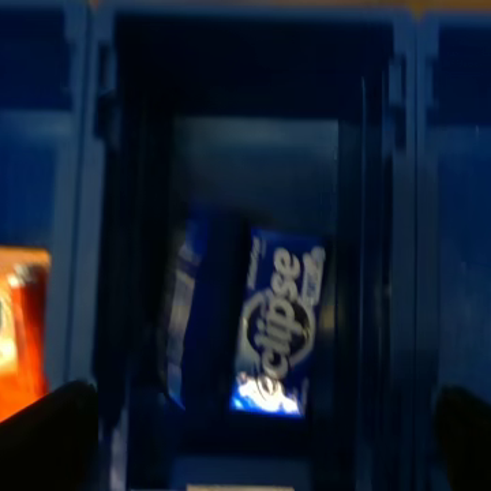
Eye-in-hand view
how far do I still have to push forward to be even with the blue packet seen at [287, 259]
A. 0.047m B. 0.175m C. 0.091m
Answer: C.
